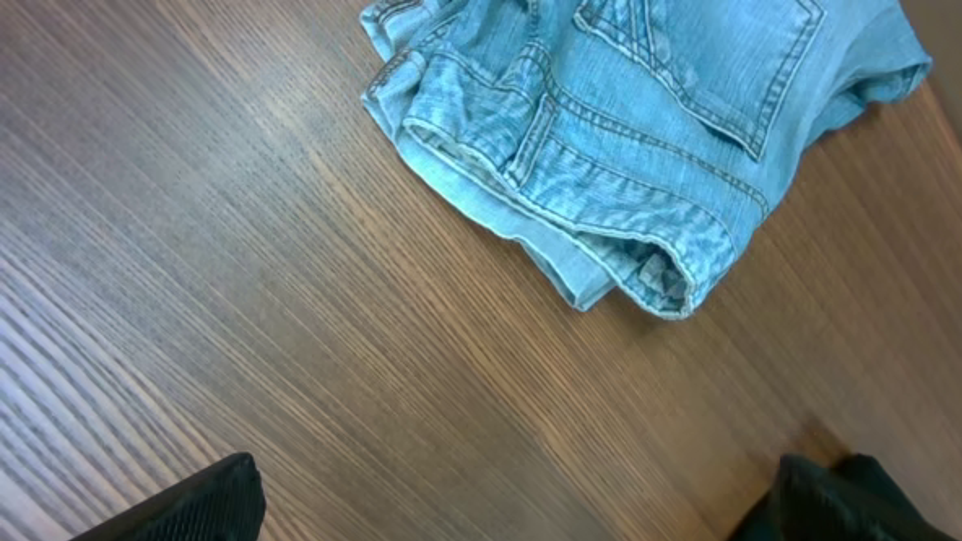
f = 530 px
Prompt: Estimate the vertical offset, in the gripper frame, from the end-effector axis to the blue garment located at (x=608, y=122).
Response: 3.1 centimetres up

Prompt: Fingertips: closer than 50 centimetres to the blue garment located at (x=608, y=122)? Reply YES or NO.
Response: YES

